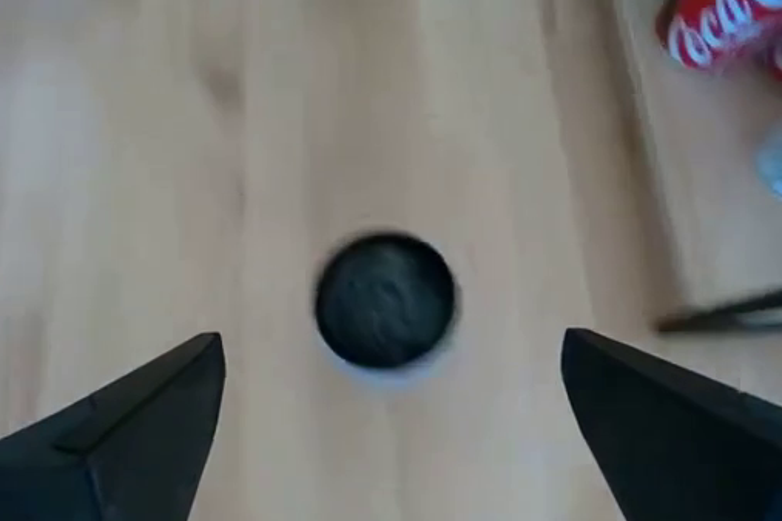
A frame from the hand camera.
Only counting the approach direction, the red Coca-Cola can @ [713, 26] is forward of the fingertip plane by 23 centimetres.
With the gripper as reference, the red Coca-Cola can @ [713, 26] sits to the right.
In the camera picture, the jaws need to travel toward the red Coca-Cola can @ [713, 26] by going up.
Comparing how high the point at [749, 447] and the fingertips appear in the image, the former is lower.
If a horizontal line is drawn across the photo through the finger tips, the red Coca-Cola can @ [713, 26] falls above it.
